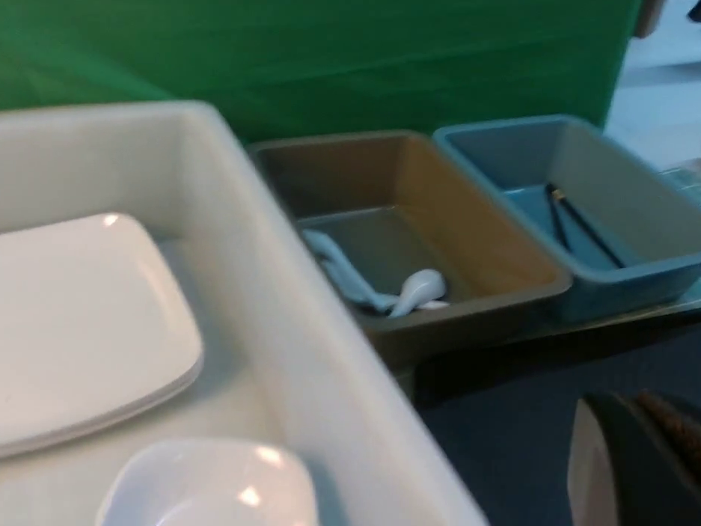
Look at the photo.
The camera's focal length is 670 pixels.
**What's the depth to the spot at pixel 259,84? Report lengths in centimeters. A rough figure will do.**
69 centimeters.

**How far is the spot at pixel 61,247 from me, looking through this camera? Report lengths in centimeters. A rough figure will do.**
Maybe 64 centimeters.

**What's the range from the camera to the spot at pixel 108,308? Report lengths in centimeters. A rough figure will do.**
Somewhere near 59 centimeters.

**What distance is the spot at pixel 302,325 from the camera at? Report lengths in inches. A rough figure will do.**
About 19 inches.

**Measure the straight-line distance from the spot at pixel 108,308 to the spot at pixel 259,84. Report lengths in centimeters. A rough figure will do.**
Somewhere around 27 centimeters.

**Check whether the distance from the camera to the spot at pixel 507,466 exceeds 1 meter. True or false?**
false

